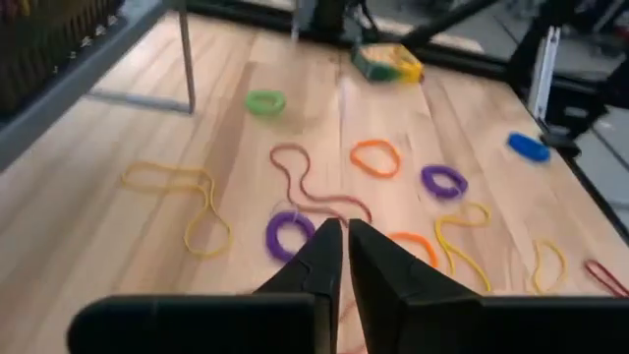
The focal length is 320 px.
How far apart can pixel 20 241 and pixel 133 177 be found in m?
0.09

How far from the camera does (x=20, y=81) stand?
12.6 cm

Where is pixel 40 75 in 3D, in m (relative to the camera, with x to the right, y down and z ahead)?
(-0.121, -0.046, 0.138)

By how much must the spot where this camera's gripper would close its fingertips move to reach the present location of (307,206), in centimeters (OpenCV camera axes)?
(-2.0, 0.7, 19.4)

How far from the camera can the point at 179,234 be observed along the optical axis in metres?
0.26

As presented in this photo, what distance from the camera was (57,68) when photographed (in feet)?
0.50

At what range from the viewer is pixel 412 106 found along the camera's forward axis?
47.1cm

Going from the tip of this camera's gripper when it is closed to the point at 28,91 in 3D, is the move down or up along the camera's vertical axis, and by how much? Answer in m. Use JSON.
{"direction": "up", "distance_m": 0.057}

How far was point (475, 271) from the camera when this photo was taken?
0.955 ft

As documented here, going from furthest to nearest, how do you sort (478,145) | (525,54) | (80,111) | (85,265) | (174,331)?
(525,54), (478,145), (80,111), (85,265), (174,331)

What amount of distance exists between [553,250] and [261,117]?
351mm

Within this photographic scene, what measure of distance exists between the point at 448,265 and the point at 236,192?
207 mm

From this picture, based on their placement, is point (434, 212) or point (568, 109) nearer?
point (434, 212)

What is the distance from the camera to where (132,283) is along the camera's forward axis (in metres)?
0.23

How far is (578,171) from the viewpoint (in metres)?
0.44

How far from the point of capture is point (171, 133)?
1.104 ft

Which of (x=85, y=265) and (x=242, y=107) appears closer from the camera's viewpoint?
(x=85, y=265)

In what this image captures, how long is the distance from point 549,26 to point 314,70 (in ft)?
1.33

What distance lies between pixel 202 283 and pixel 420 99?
40.5 centimetres

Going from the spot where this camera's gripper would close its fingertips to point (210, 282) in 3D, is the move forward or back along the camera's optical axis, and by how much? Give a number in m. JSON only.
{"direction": "forward", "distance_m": 0.128}

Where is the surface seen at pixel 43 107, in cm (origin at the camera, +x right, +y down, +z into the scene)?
(-12.2, -3.2, 14.1)

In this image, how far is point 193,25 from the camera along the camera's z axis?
512mm

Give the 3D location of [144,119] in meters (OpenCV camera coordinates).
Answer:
(-0.186, -0.066, 0.343)

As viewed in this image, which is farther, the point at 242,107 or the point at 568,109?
the point at 568,109

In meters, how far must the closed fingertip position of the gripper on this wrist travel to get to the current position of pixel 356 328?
0.16

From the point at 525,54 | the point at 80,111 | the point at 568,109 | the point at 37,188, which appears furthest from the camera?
the point at 568,109

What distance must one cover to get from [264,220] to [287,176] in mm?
60
